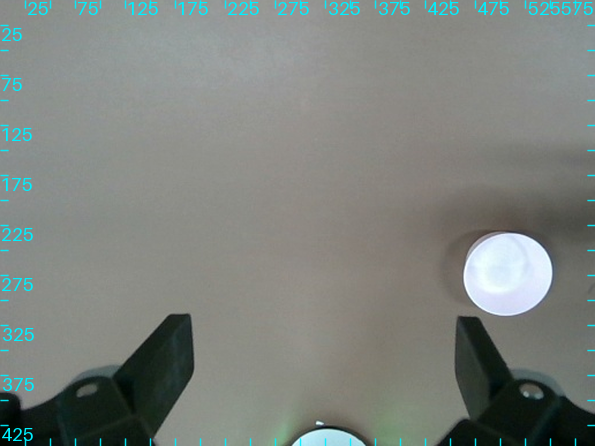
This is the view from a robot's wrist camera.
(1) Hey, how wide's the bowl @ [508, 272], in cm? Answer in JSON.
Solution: {"estimate_cm": 12.0}
